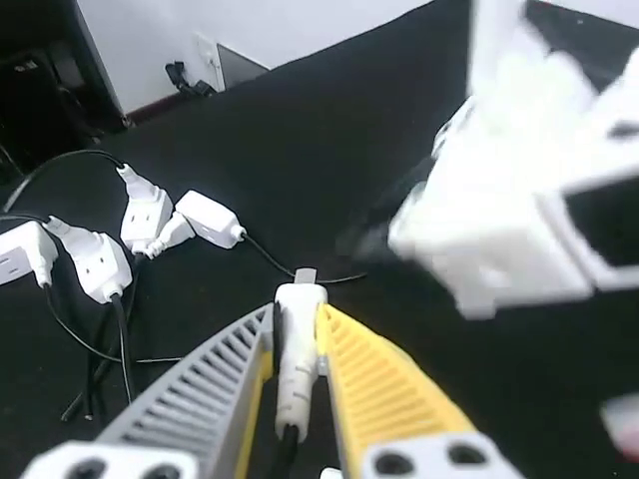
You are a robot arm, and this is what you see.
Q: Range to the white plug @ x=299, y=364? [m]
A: I'd estimate 0.126 m.
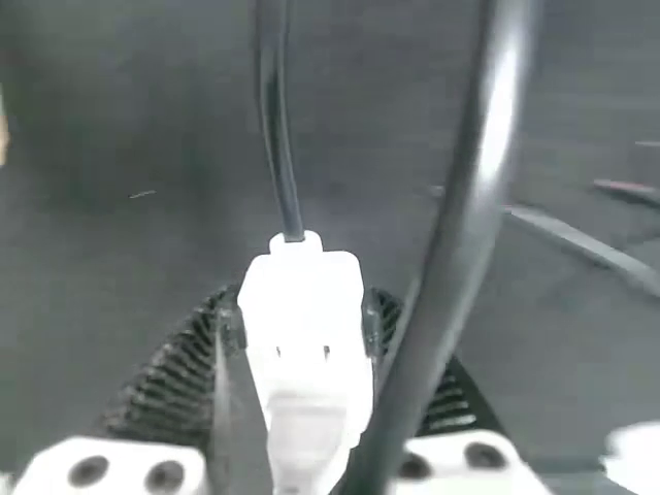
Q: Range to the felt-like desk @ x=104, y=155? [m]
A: I'd estimate 0.167 m.
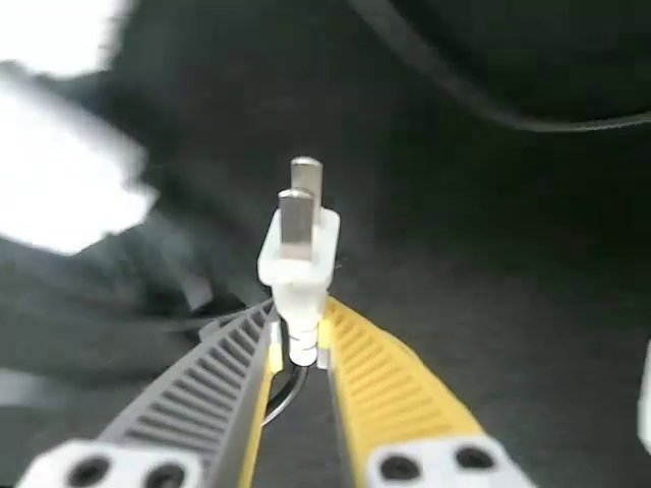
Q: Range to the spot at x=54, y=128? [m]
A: I'd estimate 0.135 m.
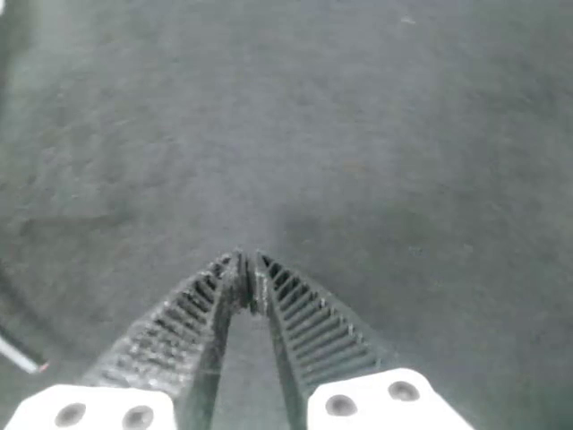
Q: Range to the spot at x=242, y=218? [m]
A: I'd estimate 0.150 m.
